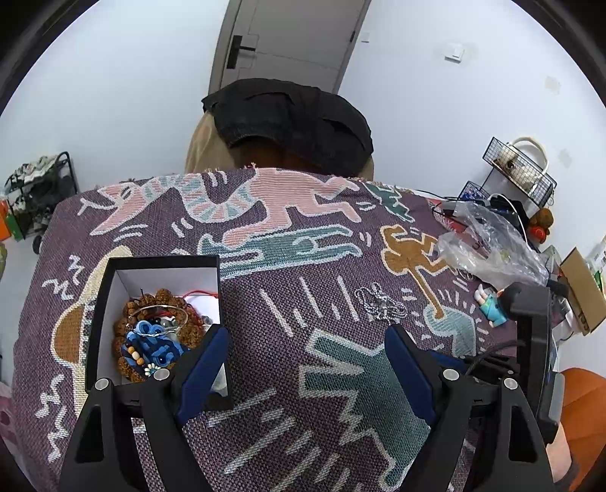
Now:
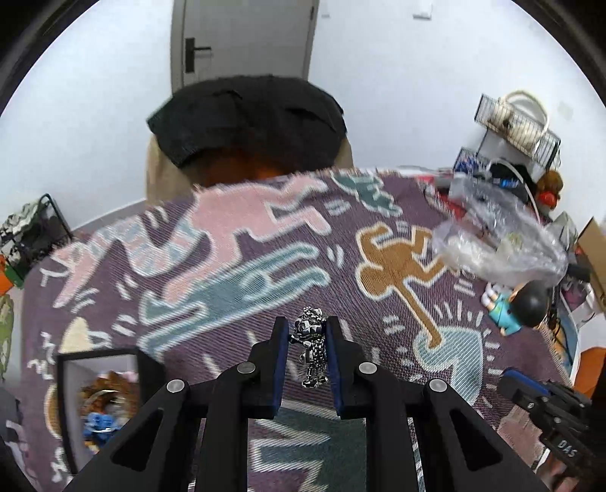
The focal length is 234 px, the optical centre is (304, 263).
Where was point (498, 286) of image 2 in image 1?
[488, 289]
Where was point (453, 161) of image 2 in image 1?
[458, 192]
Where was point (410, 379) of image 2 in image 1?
[422, 337]
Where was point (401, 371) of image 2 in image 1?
[415, 329]
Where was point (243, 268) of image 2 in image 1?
[294, 232]
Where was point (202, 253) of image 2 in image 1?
[257, 214]
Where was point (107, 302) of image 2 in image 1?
[159, 236]
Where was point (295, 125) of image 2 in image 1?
[332, 136]
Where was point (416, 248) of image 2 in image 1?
[425, 247]
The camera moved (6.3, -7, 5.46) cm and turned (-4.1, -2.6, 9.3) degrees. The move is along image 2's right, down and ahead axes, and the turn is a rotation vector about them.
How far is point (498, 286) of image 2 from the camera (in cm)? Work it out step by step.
Same point in image 1: (488, 289)
Lens distortion: too large to triangulate
Estimated depth ≈ 27.5 cm
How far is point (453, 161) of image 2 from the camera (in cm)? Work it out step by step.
Same point in image 1: (458, 192)
Lens distortion: too large to triangulate
Estimated depth ≈ 69.1 cm
